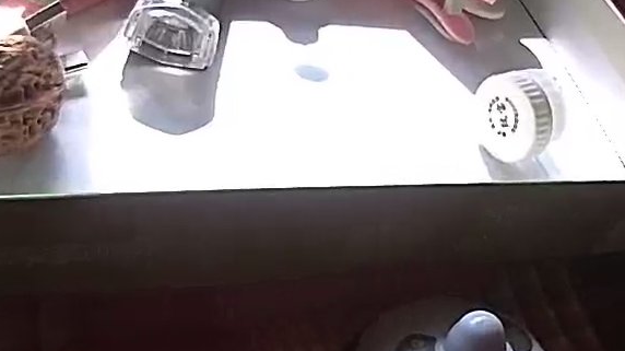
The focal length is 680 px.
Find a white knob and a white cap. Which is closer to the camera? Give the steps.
White knob: at (474, 339), depth ≈ 13.3 cm
White cap: at (517, 103), depth ≈ 19.2 cm
Compare the depths: 13.3 < 19.2
Closer: white knob
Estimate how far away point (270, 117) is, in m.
0.189
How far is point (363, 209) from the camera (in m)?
0.141
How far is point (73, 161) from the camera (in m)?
0.159
